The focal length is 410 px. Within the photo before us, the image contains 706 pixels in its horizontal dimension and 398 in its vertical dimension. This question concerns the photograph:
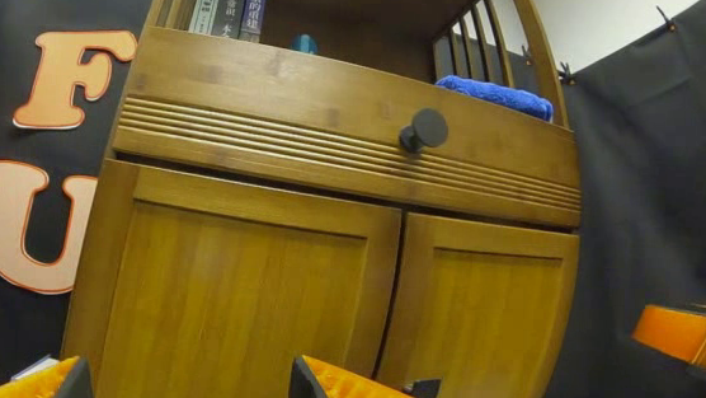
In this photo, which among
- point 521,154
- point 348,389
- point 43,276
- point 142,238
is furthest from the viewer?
point 43,276

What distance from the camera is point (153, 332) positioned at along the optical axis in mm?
292

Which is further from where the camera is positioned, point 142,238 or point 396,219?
point 396,219

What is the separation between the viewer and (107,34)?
78.3 cm

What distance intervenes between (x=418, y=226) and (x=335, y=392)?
28.1 centimetres

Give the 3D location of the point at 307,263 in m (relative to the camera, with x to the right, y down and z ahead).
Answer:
(-0.037, 0.064, 0.354)

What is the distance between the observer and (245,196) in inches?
13.28

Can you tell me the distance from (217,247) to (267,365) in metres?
0.13

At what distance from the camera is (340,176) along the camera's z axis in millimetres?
374

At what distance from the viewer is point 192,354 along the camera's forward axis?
0.30 metres

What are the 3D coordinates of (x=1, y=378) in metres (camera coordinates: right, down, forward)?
(-0.760, 0.537, 0.614)

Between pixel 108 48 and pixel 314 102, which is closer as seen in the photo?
pixel 314 102

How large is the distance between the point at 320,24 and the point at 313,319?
75.7 cm

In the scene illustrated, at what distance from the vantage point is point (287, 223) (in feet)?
1.14

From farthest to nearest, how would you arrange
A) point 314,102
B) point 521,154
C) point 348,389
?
point 521,154 → point 314,102 → point 348,389

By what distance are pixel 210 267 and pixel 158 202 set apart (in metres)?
0.08

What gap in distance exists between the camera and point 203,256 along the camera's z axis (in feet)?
1.04

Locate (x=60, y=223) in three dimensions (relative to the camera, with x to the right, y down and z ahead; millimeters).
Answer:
(-598, 72, 685)

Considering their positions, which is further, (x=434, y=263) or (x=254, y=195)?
(x=434, y=263)

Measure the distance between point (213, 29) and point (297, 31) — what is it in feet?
1.08

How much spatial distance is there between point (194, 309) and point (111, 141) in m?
0.18

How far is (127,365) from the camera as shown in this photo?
0.28m

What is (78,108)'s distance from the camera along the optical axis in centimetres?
72.8
